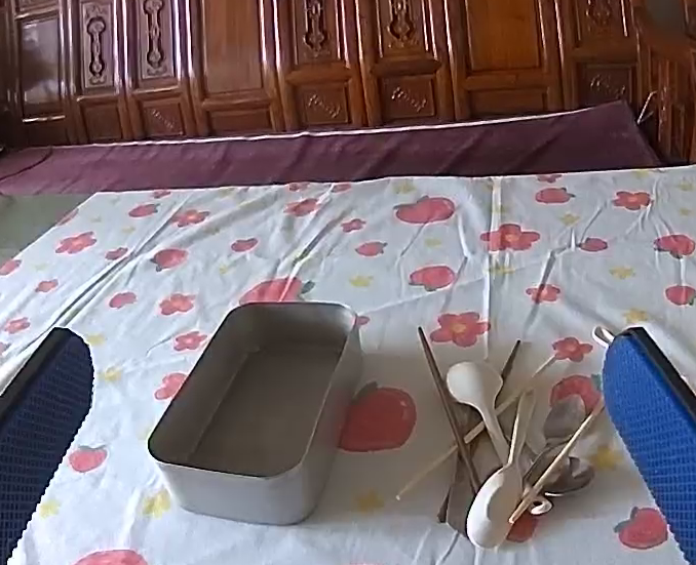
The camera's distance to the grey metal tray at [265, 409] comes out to 53.5 centimeters.
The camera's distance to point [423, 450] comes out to 47.1 centimeters.
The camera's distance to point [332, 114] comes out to 155.2 centimeters.
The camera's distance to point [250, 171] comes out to 134.3 centimeters.
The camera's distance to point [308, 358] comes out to 58.8 centimeters.
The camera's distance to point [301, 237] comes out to 80.5 centimeters.
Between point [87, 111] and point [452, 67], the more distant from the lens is point [87, 111].
